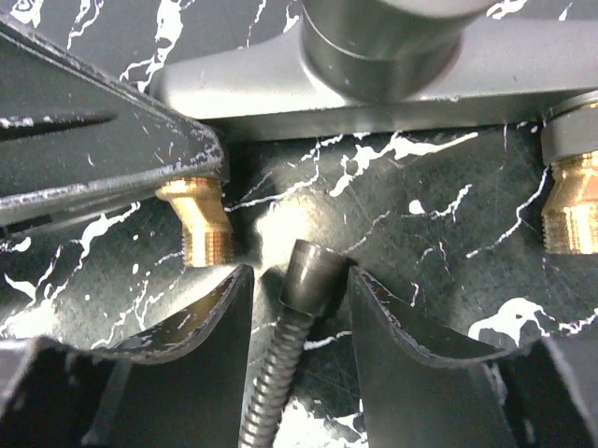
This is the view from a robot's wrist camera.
> How much deeper does pixel column 92, row 31 sit in the image than pixel column 356, row 409?
[A] 5 cm
[B] 14 cm
[C] 9 cm
[D] 23 cm
A
> Please estimate how far pixel column 523, row 82 lies from pixel column 356, row 409.
[A] 25 cm
[B] 13 cm
[C] 85 cm
[D] 46 cm
B
> does pixel column 523, row 82 sit further than 20 cm away from the lens
[A] No
[B] Yes
A
> Hey, which is nearer the camera, pixel column 285, row 382 or pixel column 206, row 23?
[A] pixel column 285, row 382
[B] pixel column 206, row 23
A
> In this picture, how far from the camera is pixel column 282, row 168?
[A] 2 cm
[B] 4 cm
[C] 8 cm
[D] 17 cm
D
> Camera-to-pixel column 23, row 273 range?
[A] 32 cm
[B] 19 cm
B
> Let me check the distance from pixel column 23, row 273 to pixel column 282, row 168.
[A] 9 cm
[B] 23 cm
[C] 15 cm
C
